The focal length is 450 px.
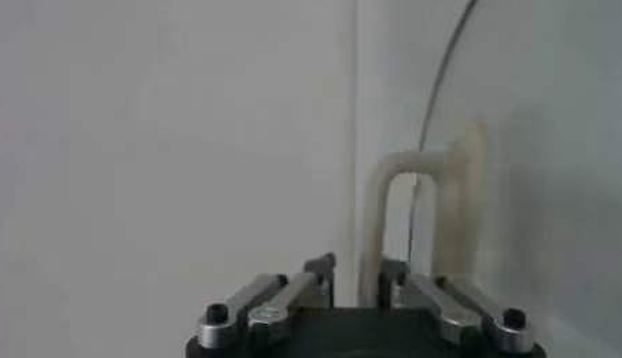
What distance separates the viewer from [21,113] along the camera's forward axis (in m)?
0.532

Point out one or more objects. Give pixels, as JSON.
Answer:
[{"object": "glass", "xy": [608, 176]}, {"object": "handle", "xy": [423, 191]}]

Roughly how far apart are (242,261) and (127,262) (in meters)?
0.134

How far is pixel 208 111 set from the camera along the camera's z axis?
541 millimetres

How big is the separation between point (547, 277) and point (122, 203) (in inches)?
18.32

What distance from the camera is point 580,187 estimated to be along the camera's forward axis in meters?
0.200

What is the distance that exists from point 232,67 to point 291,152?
0.403ft

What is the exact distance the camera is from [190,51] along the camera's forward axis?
53.6 cm

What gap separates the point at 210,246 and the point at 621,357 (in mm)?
441

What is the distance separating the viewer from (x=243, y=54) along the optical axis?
539 millimetres

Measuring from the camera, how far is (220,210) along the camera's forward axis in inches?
21.57

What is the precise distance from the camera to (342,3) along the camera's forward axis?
53.6cm

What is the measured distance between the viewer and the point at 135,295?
0.549 m

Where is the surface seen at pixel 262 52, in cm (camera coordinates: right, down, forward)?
(-5.7, -15.1, 54.0)

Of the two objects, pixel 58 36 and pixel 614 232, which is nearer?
pixel 614 232

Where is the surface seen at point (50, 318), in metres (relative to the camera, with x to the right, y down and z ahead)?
(-0.303, 0.162, 0.546)

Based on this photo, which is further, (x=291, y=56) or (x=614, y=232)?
(x=291, y=56)
